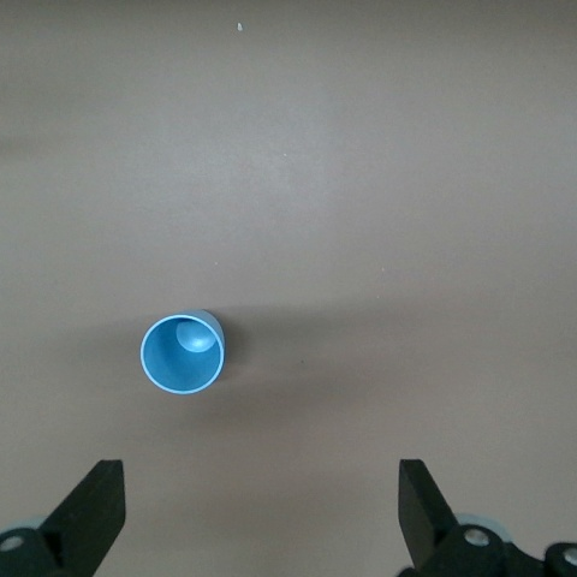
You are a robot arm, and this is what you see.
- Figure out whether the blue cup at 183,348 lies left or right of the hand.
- From what I can see, left.
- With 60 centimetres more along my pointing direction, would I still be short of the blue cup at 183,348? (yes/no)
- no
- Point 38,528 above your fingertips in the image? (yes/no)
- No.
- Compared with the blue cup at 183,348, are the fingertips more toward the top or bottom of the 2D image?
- The fingertips are nearer the bottom of the 2D image than the blue cup at 183,348.
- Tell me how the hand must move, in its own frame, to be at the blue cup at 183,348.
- It's 11.7 centimetres left, 3.4 centimetres down and 37.8 centimetres forward.
